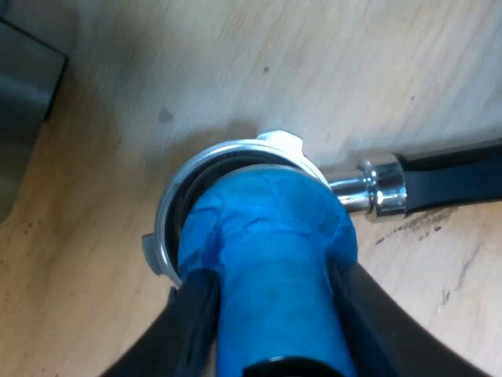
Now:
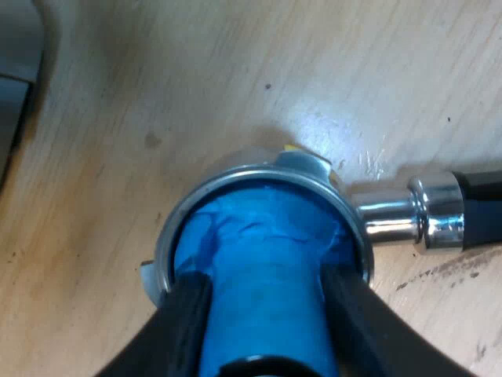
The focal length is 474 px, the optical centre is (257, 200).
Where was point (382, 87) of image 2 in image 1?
[358, 71]
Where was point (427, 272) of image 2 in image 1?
[400, 228]
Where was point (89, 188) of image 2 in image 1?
[107, 160]
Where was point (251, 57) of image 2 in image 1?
[251, 44]
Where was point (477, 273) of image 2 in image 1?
[439, 227]
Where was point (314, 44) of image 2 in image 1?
[303, 34]
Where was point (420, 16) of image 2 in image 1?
[387, 13]
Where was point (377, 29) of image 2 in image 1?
[353, 23]
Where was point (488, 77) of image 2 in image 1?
[440, 64]
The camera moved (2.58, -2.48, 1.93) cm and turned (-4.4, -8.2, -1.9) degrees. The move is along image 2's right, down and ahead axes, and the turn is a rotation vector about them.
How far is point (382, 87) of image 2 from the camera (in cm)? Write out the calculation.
Match in image 1: (358, 71)
Lens distortion: small
Corrected for the turn = (358, 71) rotated by (4.4, 8.2, 1.9) degrees = (440, 29)
Parallax in x = 440 − 382 = 58 px
Pixels from centre = 440 − 257 = 183 px
Depth = (focal length × move right − pixels from centre × move ahead) ÷ parallax = (474 × 2.58 − 183 × 1.93) ÷ 58 = (1222.92 − 353.19) ÷ 58 = 869.73 ÷ 58 = 15.0 cm
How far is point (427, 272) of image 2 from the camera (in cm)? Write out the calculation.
Match in image 1: (400, 228)
Lens distortion: small
Corrected for the turn = (400, 228) rotated by (4.4, 8.2, 1.9) degrees = (477, 198)
Parallax in y = 198 − 272 = -74 px
Pixels from centre = 198 − 200 = -2 px
Depth = (focal length × move down − pixels from centre × move ahead) ÷ parallax = (474 × (-2.48) − (-2) × 1.93) ÷ (-74) = (-1175.52 − (-3.86)) ÷ (-74) = -1171.66 ÷ (-74) = 15.8 cm
